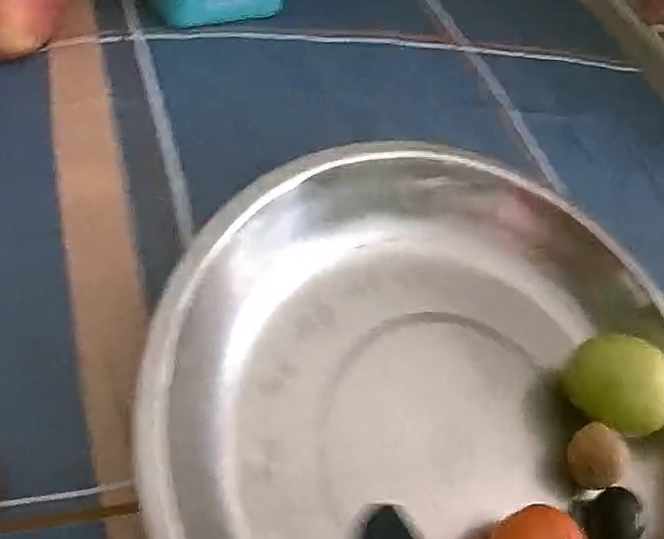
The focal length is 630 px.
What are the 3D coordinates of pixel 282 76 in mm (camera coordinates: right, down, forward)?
(-21, -97, 304)

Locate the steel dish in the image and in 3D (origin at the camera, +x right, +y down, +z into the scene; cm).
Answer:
(208, 302), at (-4.0, 1.1, 19.8)

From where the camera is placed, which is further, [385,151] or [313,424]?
[385,151]

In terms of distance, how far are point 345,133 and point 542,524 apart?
0.189 meters

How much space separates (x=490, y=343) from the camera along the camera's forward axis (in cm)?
25.3

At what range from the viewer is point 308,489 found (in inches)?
7.82

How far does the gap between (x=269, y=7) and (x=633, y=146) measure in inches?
9.66

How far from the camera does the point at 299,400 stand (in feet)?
0.704

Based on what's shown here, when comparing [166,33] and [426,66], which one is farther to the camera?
[426,66]

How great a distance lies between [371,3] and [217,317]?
0.857 feet

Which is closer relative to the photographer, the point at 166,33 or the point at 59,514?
the point at 59,514

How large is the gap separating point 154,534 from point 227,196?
141 millimetres

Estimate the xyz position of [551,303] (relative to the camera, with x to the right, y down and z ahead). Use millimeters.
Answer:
(100, 12, 270)

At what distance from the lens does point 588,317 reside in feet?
0.873

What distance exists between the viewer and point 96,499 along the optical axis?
17.4 cm

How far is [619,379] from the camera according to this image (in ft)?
0.740

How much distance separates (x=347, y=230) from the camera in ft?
0.815

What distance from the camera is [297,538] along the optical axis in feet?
0.618
